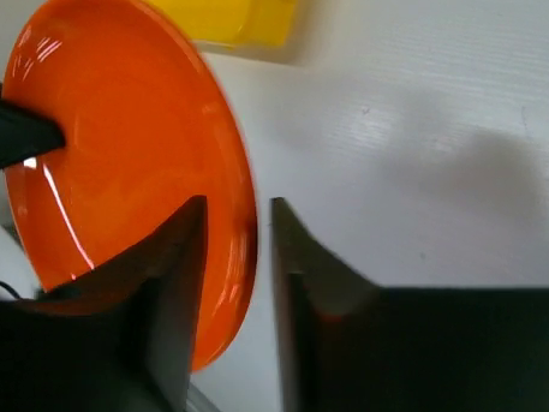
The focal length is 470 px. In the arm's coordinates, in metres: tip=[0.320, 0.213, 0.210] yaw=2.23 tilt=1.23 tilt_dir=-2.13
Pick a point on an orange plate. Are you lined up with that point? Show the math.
Orange plate: at (99, 64)
Where the gripper would land, going straight down: (468, 226)
Offset right in the picture ≈ -0.061 m
Offset up in the picture ≈ 0.059 m
Picture right, in the arm's axes = (cos(yaw), sin(yaw)) = (cos(2.23), sin(2.23)) = (-0.612, 0.790)
Picture up, in the arm's axes = (-sin(yaw), cos(yaw)) = (-0.790, -0.612)
Move = offset right × picture right + offset up × picture up = -0.061 × (-0.612, 0.790) + 0.059 × (-0.790, -0.612) = (-0.009, -0.084) m
New position = tip + move = (0.320, 0.213) + (-0.009, -0.084) = (0.311, 0.129) m
Length of the move = √((-0.009)² + (-0.084)²) = 0.084 m
Lined up (within 0.02 m)? 0.084 ≥ 0.02, so no
